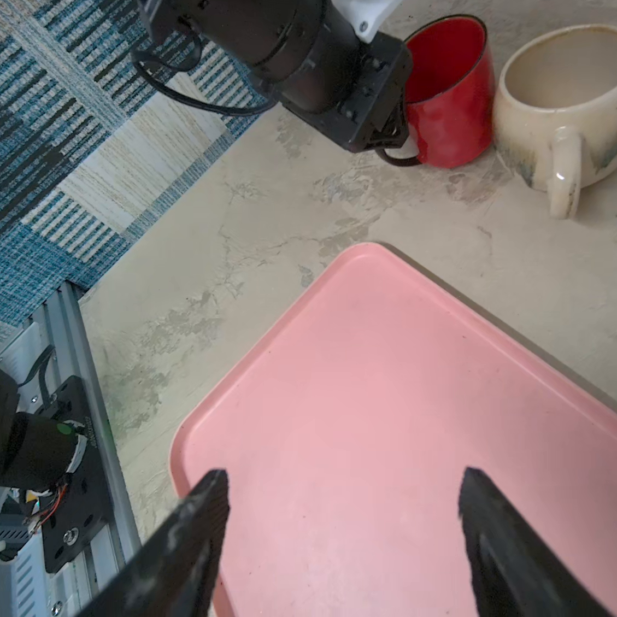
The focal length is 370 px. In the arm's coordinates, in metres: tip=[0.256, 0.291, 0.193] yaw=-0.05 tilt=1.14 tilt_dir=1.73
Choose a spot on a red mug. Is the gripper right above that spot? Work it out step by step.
Red mug: at (450, 91)
Spot straight below the gripper: (457, 537)
Gap right in the picture ≈ 0.062 m
Gap up in the picture ≈ 0.264 m
Picture right, in the arm's axes = (cos(yaw), sin(yaw)) = (cos(-0.05), sin(-0.05)) = (0.999, -0.050)
Picture up, in the arm's axes = (-sin(yaw), cos(yaw)) = (0.050, 0.999)
Move = gap right × picture right + gap up × picture up = 0.062 × (0.999, -0.050) + 0.264 × (0.050, 0.999) = (0.075, 0.261) m
Target = tip + move = (0.256, 0.291) + (0.075, 0.261) = (0.331, 0.552) m
Distance to move = √(0.075² + 0.261²) = 0.272 m
Lined up (within 0.02 m)? 0.272 ≥ 0.02, so no
